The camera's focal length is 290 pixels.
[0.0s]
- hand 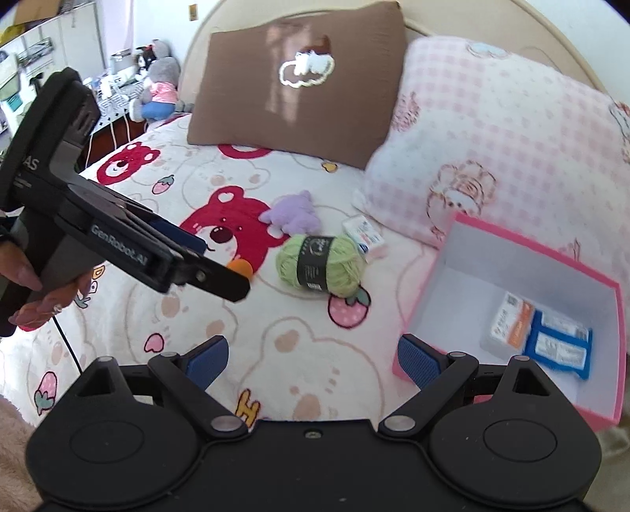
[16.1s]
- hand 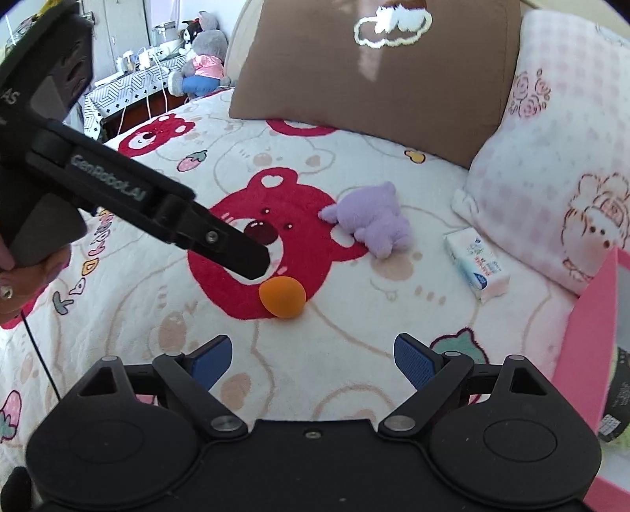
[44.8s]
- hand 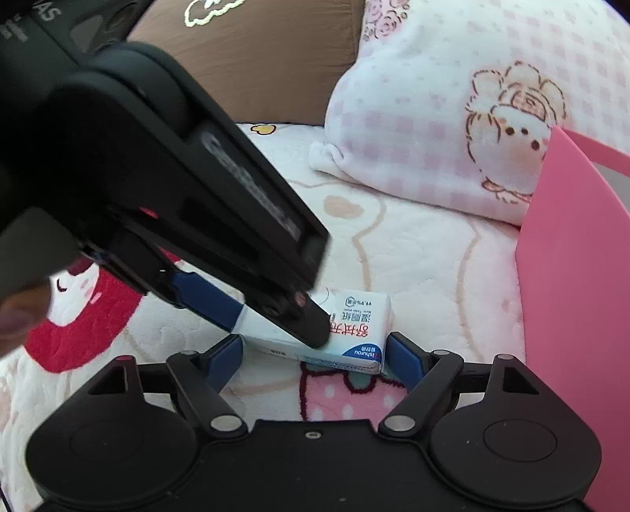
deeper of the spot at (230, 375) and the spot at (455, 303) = spot at (455, 303)
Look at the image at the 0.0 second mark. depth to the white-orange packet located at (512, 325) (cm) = 31.7
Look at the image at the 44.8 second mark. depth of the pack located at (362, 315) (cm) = 13.6
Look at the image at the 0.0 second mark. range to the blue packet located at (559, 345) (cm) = 29.2
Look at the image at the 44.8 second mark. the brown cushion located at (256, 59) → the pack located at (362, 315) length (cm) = 35.3
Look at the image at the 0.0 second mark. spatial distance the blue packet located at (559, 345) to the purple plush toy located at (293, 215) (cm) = 47.6
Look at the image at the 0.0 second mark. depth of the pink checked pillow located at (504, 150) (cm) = 35.2
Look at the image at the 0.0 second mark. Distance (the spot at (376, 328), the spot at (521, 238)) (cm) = 23.6
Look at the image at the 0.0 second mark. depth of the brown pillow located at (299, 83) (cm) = 53.0
